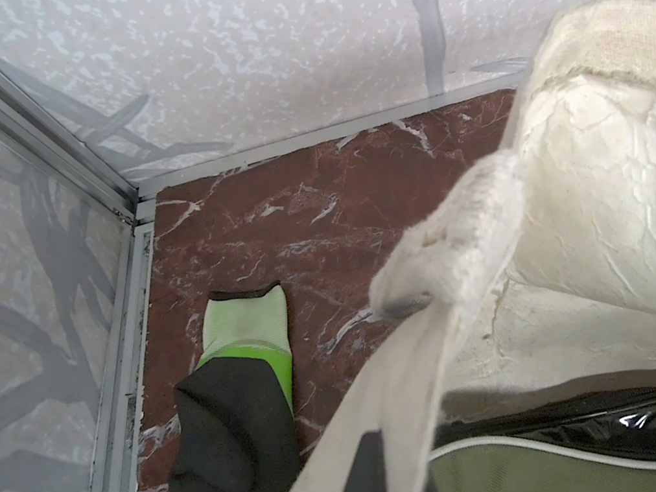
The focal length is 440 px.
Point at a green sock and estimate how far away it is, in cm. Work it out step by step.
Location: (244, 322)
Edge pixels: (203, 347), (289, 347)
Apparent size = 289 - 203 = 86 px
Actual size ≈ 7.8 cm
Depth = focal length · actual size / apparent size = 440 · 7.8 / 86 = 39.9 cm
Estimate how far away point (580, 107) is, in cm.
14.5
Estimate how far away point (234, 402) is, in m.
0.349
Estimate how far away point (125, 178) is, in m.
0.509
